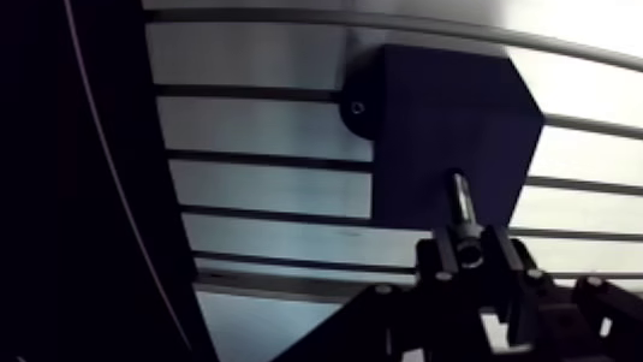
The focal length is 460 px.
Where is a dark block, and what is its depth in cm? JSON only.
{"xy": [452, 114], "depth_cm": 19.9}
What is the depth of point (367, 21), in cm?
24.1
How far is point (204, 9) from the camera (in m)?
0.234
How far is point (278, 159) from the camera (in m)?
0.302
